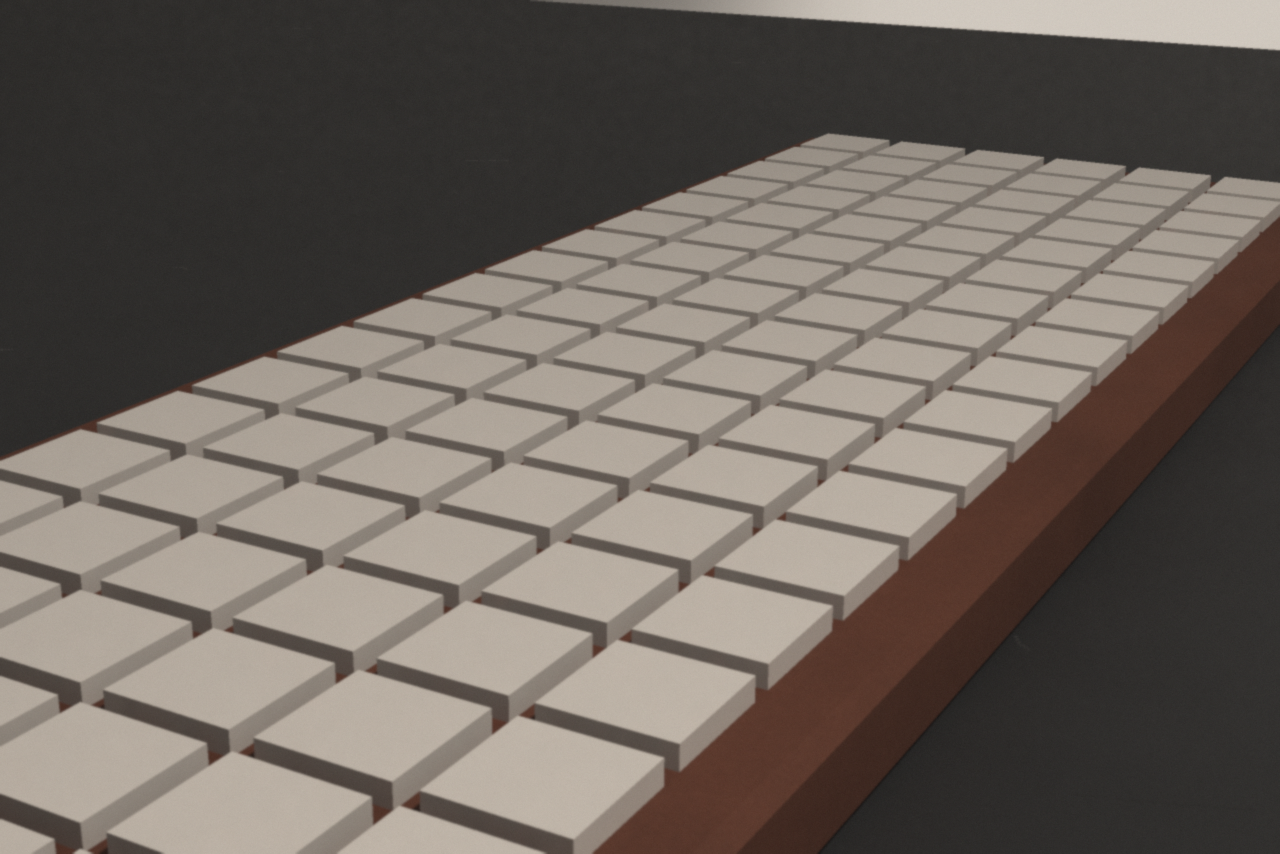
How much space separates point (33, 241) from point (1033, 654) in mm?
273

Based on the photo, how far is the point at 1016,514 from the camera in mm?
238

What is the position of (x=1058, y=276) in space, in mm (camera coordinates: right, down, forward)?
(74, -27, 335)

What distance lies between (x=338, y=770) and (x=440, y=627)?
0.096 feet

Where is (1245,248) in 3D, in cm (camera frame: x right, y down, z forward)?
(11.8, -3.5, 36.7)

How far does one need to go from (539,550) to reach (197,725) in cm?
5.7

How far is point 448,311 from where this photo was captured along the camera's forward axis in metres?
0.311

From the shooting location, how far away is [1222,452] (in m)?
0.300

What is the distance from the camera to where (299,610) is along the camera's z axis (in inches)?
7.98

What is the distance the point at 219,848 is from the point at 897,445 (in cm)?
12.1

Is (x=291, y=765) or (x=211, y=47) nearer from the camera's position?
(x=291, y=765)

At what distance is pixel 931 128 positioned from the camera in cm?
55.7

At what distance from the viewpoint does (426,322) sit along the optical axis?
305mm

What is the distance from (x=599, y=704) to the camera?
0.601 feet

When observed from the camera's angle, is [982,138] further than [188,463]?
Yes

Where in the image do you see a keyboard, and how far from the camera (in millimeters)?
(614, 516), 228 millimeters

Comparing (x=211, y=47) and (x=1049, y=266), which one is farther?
(x=211, y=47)

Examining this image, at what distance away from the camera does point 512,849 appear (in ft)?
0.522
